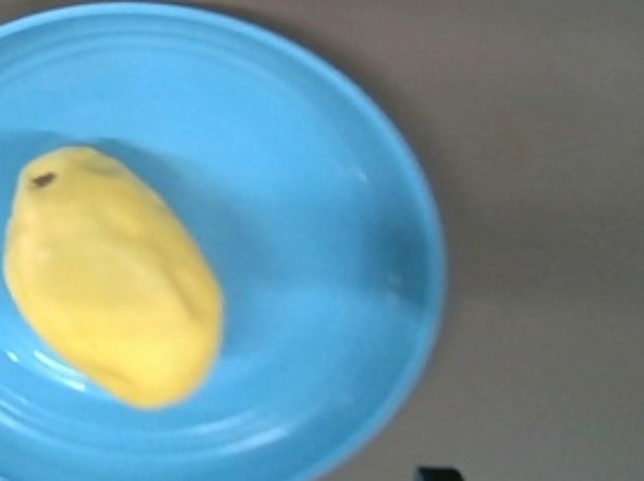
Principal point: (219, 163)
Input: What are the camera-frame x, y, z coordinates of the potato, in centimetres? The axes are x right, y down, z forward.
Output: -3.0, 3.2, 25.0
